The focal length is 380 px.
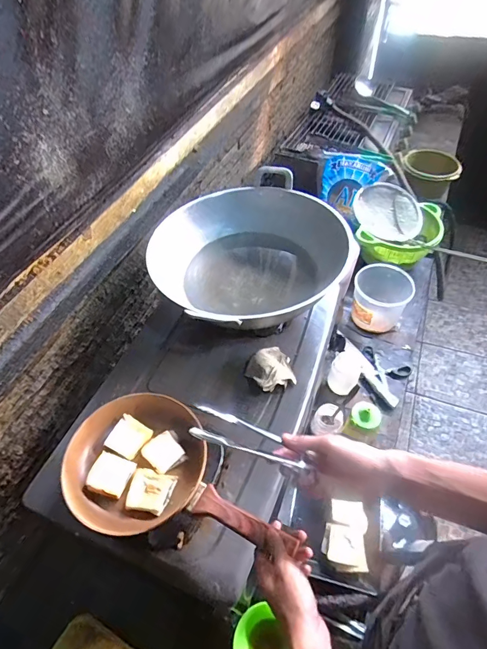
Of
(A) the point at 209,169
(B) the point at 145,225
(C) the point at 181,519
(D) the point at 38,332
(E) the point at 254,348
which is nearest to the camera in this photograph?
(C) the point at 181,519

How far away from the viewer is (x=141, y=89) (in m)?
0.82

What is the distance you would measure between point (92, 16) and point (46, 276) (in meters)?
0.46

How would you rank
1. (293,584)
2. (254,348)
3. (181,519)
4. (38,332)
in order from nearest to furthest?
1. (293,584)
2. (181,519)
3. (38,332)
4. (254,348)

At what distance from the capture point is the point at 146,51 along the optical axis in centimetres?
80.3

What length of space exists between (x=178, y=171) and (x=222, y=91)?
34.5cm

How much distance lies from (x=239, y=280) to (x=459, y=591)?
27.34 inches

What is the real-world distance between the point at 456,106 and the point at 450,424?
62.66 inches

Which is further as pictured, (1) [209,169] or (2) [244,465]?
(1) [209,169]

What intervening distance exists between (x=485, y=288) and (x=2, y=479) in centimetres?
213.3

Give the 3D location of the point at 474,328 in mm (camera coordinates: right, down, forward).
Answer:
(1078, 17, 1790)

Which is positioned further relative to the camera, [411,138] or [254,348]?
[411,138]

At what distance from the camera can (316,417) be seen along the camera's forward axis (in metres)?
0.83

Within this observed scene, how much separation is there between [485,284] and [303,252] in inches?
59.66

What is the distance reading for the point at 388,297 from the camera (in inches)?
41.24

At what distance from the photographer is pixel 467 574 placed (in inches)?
13.50

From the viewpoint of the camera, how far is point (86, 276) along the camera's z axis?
774 mm

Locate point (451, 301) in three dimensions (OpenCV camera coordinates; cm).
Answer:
(103.3, -11.5, 190.3)

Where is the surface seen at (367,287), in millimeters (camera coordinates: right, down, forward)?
(338, -102, 1042)

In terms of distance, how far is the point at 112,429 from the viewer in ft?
2.23

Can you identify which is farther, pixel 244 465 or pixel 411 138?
pixel 411 138

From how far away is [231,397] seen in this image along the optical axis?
0.78m

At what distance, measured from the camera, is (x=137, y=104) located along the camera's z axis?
32.14 inches
